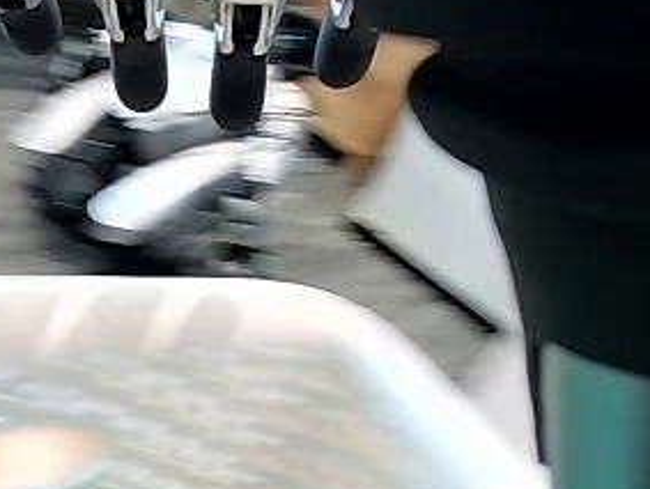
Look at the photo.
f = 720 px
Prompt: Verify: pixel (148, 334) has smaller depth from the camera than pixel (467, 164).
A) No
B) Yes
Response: A

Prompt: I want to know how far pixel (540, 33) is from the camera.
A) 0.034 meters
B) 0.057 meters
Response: B

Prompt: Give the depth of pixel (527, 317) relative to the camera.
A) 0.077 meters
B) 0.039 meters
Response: A

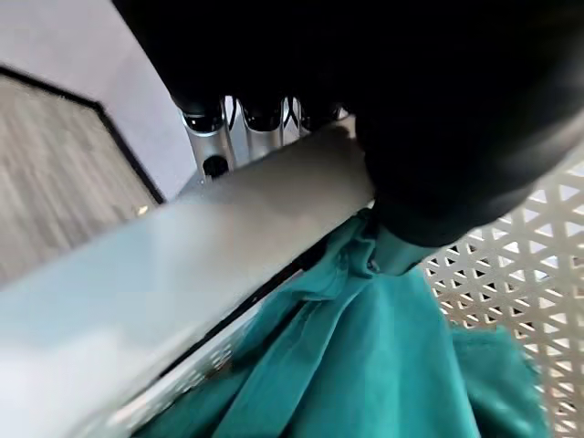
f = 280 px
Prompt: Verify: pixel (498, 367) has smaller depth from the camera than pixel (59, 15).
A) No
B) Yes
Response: B

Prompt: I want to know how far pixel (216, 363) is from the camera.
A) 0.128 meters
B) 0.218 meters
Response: A

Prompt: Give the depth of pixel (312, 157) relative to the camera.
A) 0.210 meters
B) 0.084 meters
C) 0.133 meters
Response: B

